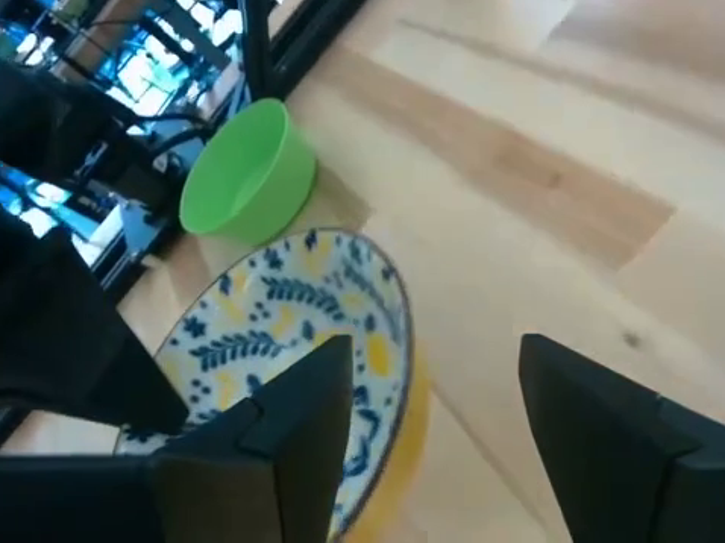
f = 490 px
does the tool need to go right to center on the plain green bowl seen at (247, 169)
Nope.
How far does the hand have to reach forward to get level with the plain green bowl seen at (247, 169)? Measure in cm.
32.9 cm.
